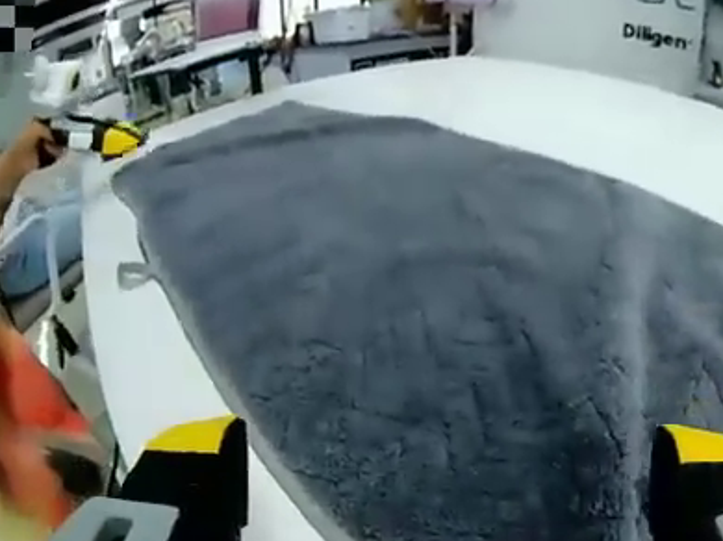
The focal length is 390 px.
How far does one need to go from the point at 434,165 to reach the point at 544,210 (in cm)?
11.4

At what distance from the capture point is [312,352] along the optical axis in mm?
177

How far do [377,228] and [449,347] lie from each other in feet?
0.36

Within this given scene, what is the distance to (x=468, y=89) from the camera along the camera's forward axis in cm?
63.9

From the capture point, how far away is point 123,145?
406 mm

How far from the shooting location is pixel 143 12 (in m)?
4.29

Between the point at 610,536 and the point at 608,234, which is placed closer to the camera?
the point at 610,536

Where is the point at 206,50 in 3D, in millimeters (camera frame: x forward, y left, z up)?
(787, 399, 508)

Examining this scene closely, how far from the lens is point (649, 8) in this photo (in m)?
1.57

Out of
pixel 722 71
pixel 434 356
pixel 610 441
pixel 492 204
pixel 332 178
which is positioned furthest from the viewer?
pixel 722 71

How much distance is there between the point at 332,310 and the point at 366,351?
0.110ft

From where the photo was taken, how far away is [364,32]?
2212mm

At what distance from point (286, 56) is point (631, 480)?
3043mm

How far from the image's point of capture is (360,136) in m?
0.42

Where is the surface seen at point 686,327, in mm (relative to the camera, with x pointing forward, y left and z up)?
(142, -156, -31)

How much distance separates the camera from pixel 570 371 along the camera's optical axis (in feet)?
0.46

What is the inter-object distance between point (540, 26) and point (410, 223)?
2816mm

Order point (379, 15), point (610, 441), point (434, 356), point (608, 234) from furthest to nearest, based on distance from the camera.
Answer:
point (379, 15), point (608, 234), point (434, 356), point (610, 441)

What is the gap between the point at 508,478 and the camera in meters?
0.11

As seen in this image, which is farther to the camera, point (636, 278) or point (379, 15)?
point (379, 15)

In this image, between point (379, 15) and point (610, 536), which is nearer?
point (610, 536)

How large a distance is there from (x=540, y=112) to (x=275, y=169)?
386 mm

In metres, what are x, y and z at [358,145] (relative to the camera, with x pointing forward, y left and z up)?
(0.396, 0.006, 0.130)
